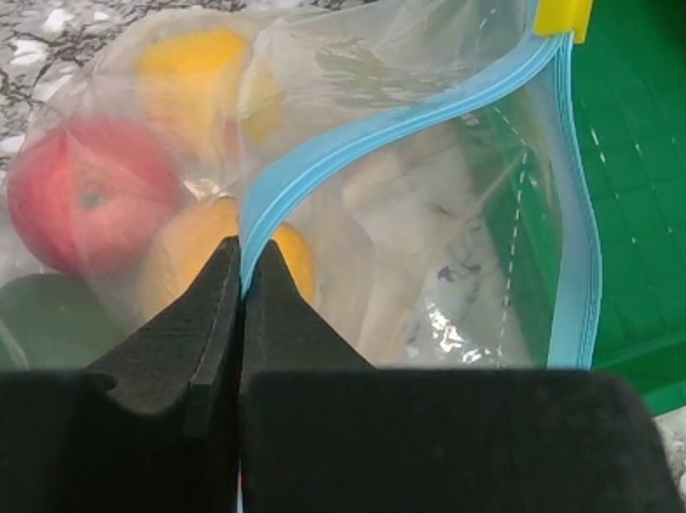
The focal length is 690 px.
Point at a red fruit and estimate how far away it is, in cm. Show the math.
Position in the image: (95, 192)
Edge pixels: (26, 246), (159, 144)
Span in the image = √((159 − 26)² + (246 − 144)²) = 168 px
Physical span ≈ 7.2 cm
Distance = focal length × physical span / span in the image = 690 × 7.2 / 168 = 29.6 cm
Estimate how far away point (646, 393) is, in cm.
30.9
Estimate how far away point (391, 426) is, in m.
0.03
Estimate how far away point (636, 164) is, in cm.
40.7
